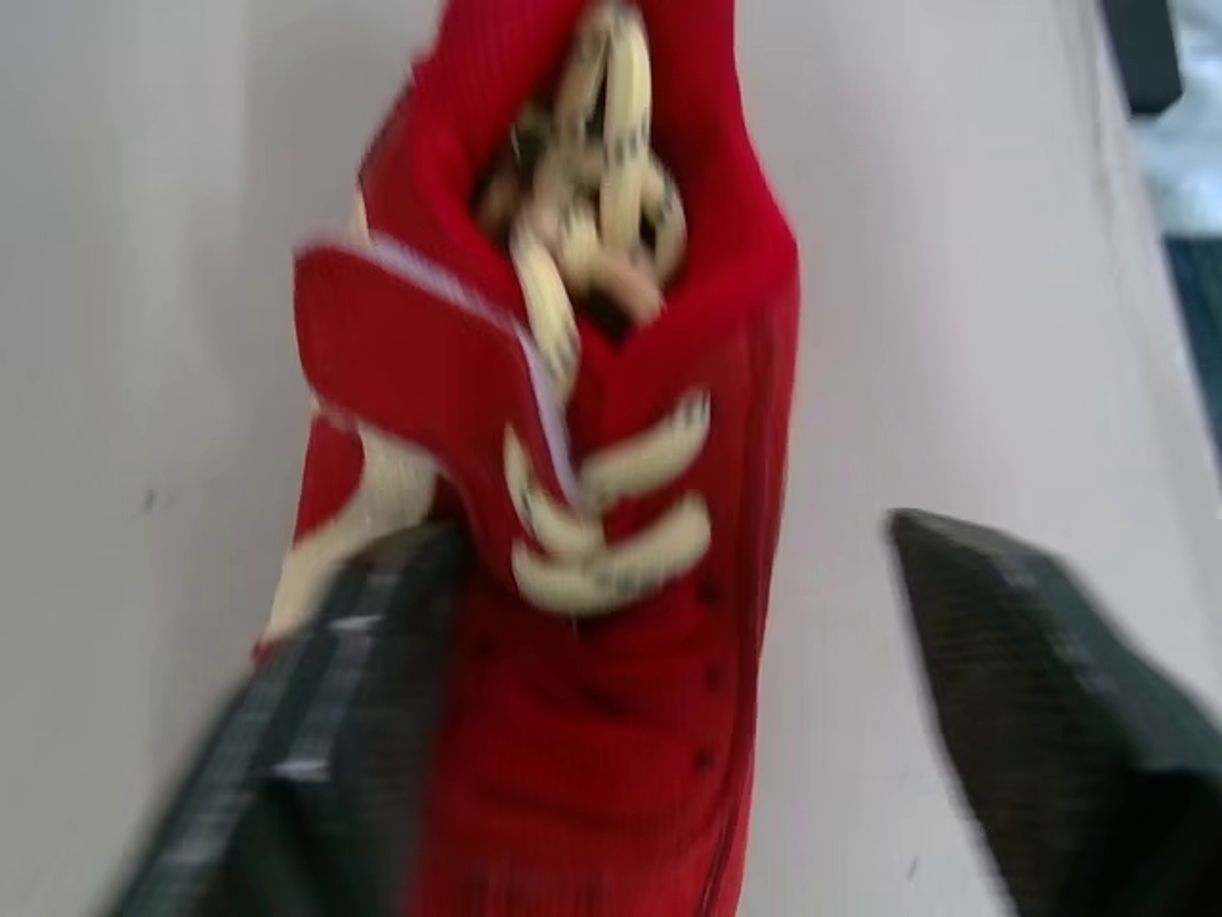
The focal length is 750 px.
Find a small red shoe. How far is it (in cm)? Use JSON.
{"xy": [592, 791], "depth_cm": 9.2}
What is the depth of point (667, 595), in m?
0.10
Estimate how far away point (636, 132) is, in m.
0.10
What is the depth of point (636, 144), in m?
0.10
